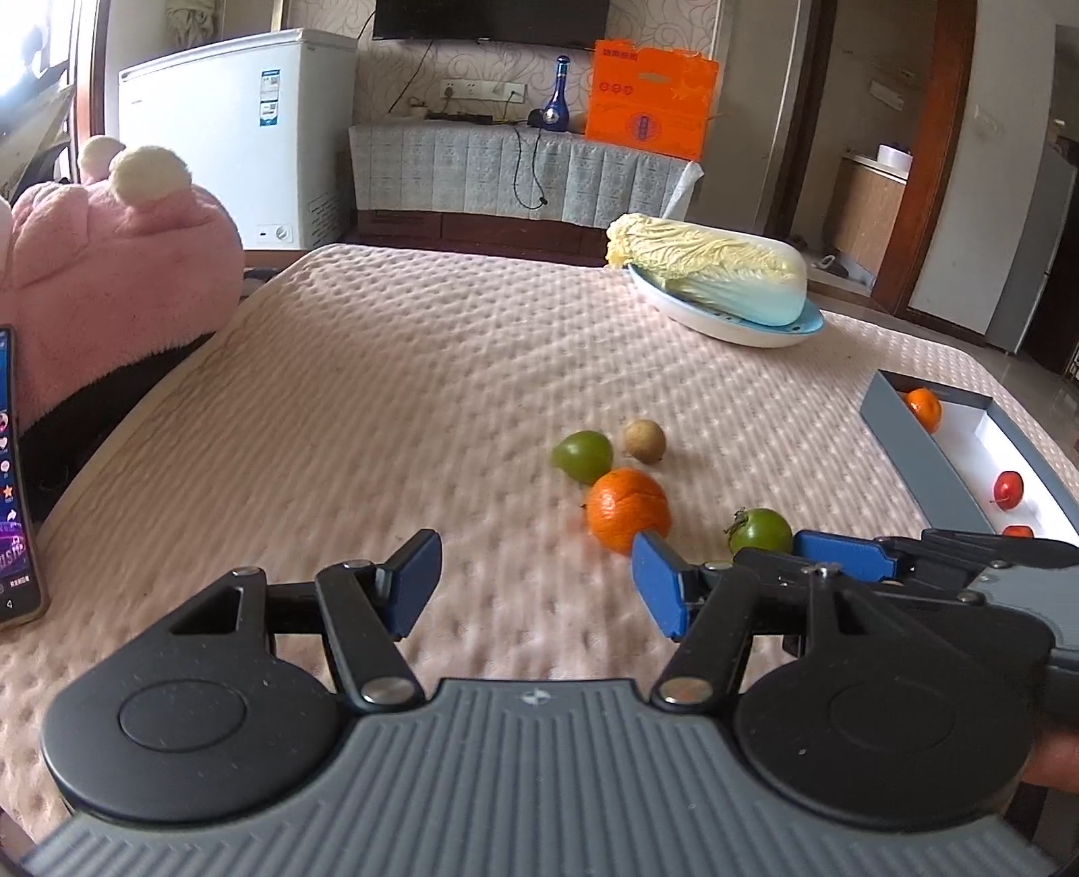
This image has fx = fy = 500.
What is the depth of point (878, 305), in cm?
232.8
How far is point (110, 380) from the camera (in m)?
0.215
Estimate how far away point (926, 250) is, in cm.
197.1
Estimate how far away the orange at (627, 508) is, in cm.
22.6
